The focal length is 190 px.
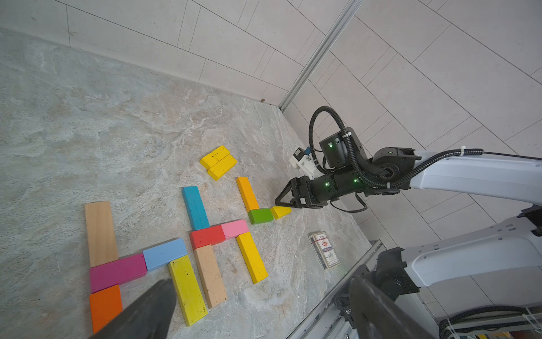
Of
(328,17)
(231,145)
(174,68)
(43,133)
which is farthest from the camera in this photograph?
(328,17)

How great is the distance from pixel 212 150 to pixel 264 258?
0.284 metres

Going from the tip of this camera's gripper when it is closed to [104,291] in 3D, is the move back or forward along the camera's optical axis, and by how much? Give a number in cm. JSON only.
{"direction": "forward", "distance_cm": 13.9}

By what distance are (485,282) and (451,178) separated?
19.84 inches

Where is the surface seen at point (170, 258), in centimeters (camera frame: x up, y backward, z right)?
(-11.7, -29.5, -14.5)

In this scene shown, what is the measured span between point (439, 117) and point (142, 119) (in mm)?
845

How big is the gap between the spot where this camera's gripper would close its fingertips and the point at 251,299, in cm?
29.6

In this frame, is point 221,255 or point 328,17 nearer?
point 221,255

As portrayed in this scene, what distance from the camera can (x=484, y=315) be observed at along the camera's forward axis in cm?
53.4

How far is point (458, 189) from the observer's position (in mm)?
307

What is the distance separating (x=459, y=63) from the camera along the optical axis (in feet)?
1.819

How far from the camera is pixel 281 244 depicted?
45.6 cm

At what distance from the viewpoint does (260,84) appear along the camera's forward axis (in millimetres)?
814

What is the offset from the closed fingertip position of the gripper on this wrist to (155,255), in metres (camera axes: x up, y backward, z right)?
(-0.059, -0.191, -0.163)

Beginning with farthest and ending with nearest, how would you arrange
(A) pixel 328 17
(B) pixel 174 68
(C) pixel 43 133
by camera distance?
1. (A) pixel 328 17
2. (B) pixel 174 68
3. (C) pixel 43 133

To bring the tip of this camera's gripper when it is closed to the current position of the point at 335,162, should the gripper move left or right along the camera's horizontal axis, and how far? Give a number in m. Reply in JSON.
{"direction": "right", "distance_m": 0.146}

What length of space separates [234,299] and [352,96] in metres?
0.788

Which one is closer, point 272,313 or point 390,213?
point 272,313

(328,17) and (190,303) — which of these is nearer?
(190,303)

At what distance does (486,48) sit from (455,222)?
464 millimetres

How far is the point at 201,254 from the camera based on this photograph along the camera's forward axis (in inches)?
12.81

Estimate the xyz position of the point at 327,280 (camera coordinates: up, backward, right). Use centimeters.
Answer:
(-24.1, -47.3, 16.0)

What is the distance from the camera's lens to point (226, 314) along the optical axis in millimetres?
308

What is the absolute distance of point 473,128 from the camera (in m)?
0.545

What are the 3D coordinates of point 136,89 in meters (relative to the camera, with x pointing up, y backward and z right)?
(0.204, -0.469, -0.314)

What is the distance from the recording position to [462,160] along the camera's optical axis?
0.968ft

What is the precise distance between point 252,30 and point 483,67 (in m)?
0.673
